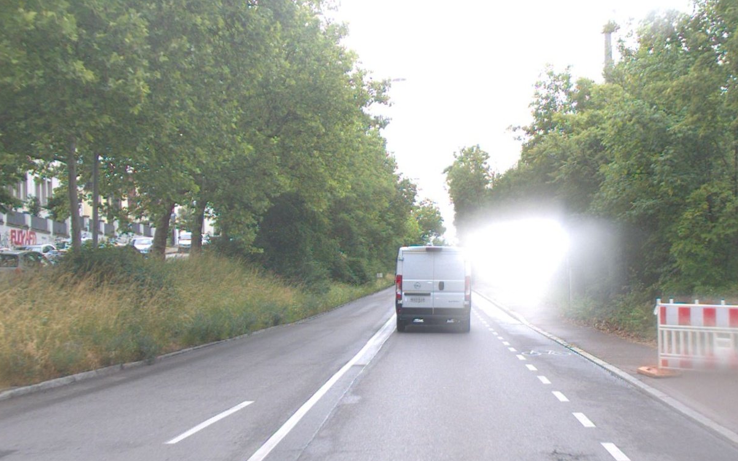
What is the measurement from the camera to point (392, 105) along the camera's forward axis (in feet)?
136

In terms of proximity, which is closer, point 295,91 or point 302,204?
point 295,91

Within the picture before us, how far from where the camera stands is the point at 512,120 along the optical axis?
134 feet

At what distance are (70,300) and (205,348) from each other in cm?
309

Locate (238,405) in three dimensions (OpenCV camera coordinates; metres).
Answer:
(-1.53, 1.96, 11.80)

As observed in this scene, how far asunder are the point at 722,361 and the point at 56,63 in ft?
36.3

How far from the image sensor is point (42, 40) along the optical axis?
16685 mm

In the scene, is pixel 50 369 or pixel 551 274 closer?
pixel 50 369

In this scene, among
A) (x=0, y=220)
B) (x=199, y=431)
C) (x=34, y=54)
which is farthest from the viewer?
(x=0, y=220)

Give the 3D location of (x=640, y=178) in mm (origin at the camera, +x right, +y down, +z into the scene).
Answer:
(7300, -1353, 26198)

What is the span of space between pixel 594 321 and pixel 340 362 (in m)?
12.7

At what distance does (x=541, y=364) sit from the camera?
53.6 ft

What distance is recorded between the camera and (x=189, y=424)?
10.3m

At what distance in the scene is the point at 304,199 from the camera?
1950 inches

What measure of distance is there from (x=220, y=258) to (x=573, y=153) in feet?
56.5

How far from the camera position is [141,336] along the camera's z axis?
18.8 metres

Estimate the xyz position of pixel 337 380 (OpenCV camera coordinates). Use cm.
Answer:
(-44, 203, 1416)

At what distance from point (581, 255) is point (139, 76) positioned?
23.7m

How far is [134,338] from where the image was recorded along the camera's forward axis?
59.8ft

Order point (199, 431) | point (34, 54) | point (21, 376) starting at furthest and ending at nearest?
1. point (34, 54)
2. point (21, 376)
3. point (199, 431)

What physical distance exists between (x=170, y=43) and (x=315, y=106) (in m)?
20.9

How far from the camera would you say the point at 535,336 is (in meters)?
23.5

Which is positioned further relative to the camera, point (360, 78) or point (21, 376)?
point (360, 78)
